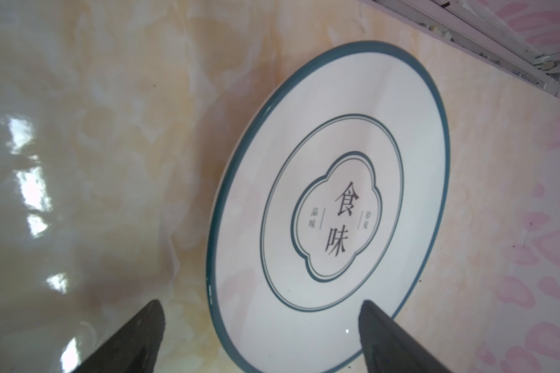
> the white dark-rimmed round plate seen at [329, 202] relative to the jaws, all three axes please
Right 46 mm / up 18 mm / forward 60 mm
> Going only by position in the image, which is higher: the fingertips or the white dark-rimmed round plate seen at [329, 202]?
The white dark-rimmed round plate seen at [329, 202]
